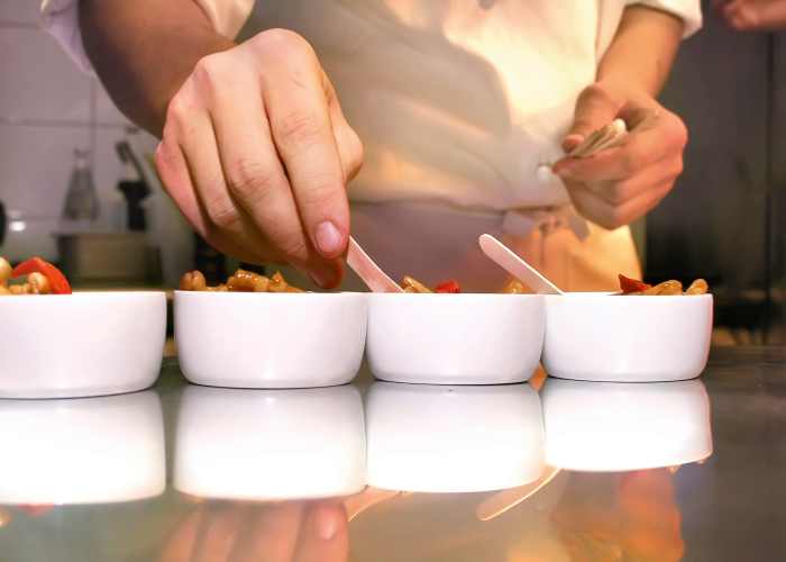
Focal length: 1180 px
longest dimension the white ceramic bowl at pixel (271, 338)
(in millimetres) Roughly is fine. Answer: It's 85 millimetres long.
How far back from the lens is the chopped vegetable at pixel (46, 272)? (in millimetres) Roughly is fine. Answer: 510 millimetres.
